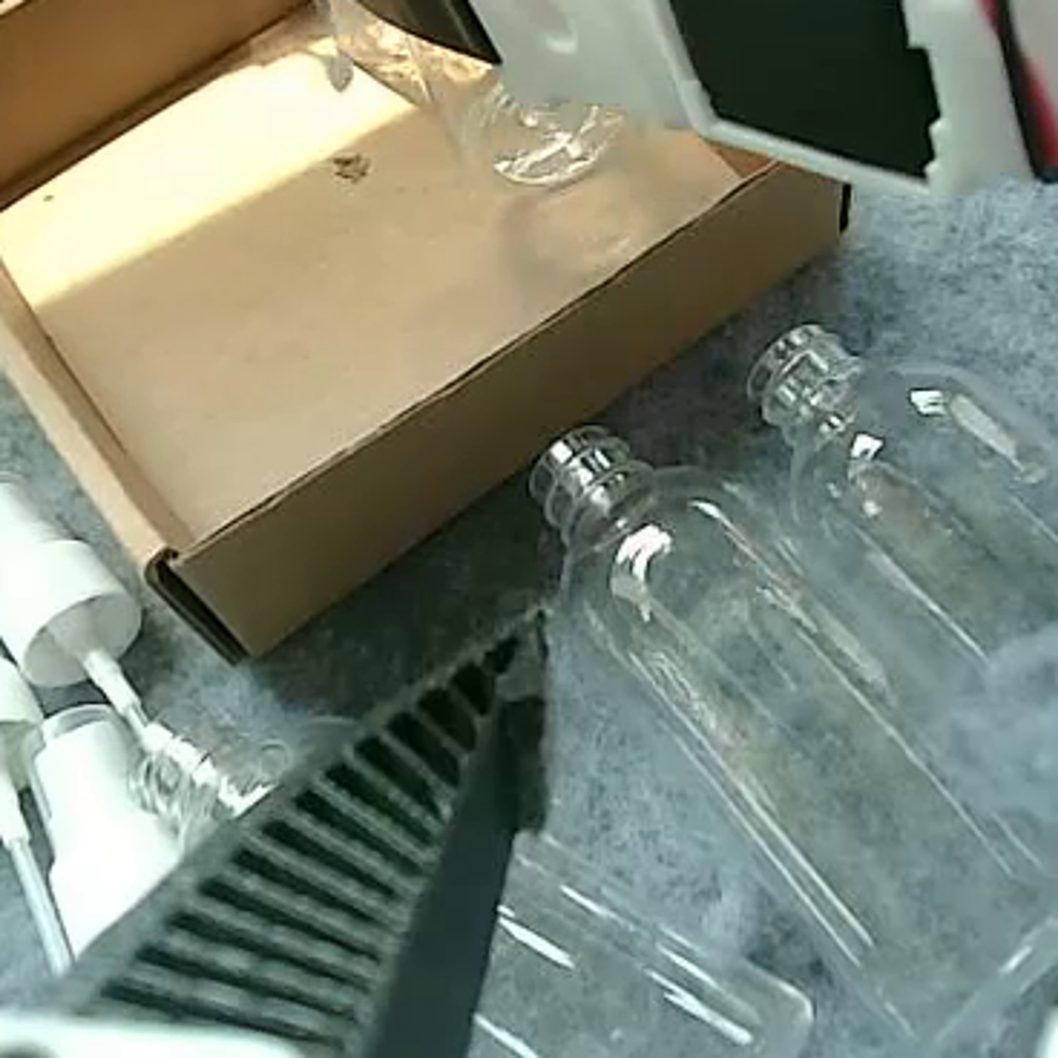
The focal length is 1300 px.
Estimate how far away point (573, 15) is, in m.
0.15
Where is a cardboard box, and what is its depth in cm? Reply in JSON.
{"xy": [286, 334], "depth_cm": 27.7}
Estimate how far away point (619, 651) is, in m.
0.23
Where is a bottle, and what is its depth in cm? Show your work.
Position in the image: (932, 909)
Opposite edges: (560, 440), (1008, 1001)
Span in pixels = sqrt((1008 - 560)^2 + (1001 - 440)^2) = 718 px
True span ≈ 11.7 cm
Distance from the camera = focal length * true span / span in pixels = 1300 * 11.7 / 718 = 21.2 cm
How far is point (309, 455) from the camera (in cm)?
26.0
